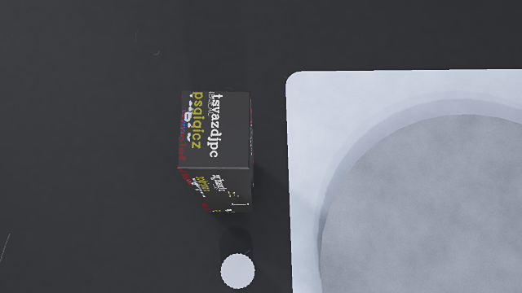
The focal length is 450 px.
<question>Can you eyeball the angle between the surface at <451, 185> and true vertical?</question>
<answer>89°</answer>
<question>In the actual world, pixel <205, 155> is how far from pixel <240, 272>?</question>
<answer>14.1 centimeters</answer>
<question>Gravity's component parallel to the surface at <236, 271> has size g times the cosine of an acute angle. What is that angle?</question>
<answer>90°</answer>
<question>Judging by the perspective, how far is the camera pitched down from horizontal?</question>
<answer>73°</answer>
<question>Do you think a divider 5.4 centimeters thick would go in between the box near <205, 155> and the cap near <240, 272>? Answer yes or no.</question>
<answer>No</answer>
